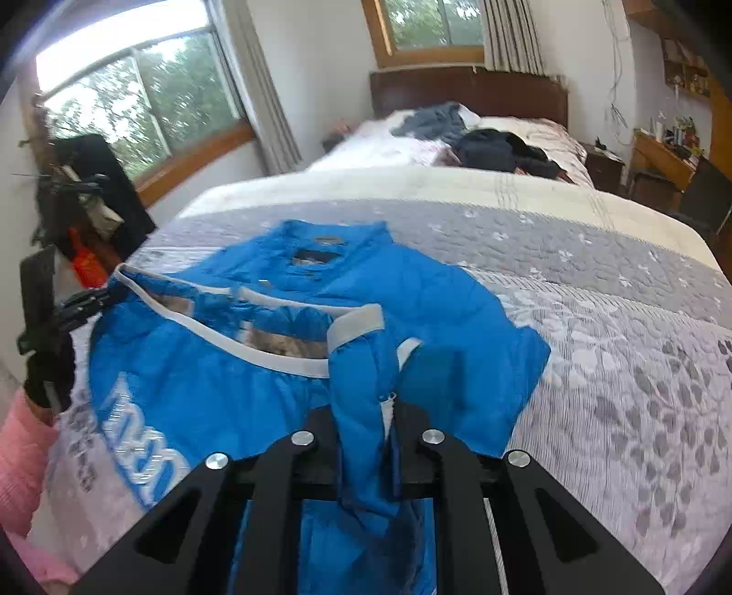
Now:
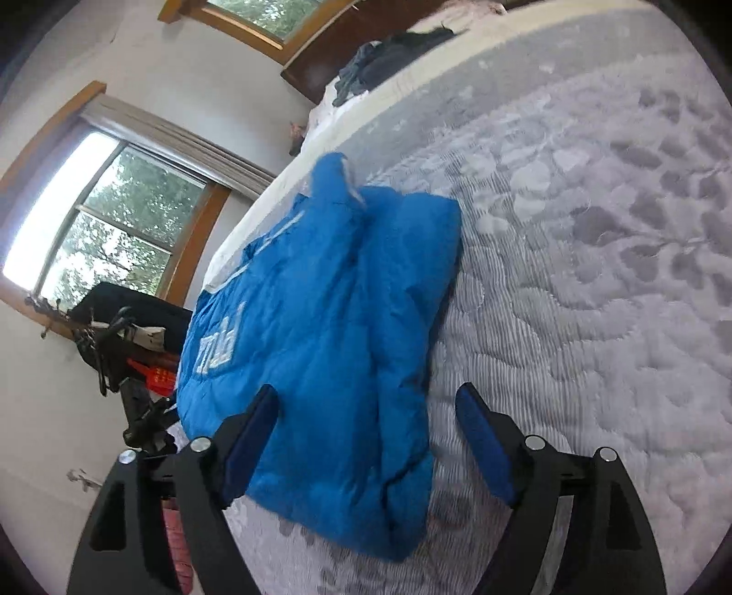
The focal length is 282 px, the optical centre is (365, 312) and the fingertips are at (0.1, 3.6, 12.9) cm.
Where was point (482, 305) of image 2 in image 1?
[530, 427]
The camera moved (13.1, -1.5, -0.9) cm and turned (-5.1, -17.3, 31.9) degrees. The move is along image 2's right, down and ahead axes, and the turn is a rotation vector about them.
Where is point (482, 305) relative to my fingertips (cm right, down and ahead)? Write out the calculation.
In image 1: (530, 427)
Lens distortion: too large to triangulate
Depth by eye: about 13.5 cm
Right of the camera: about 6.0 cm
Down from the camera: about -0.3 cm
Offset = (right, down, depth) - fingertips = (6.0, -0.3, 13.5) - (0.1, 3.6, 12.9) = (5.9, -3.9, 0.6) cm
Would closing now pinch that exact spot? no
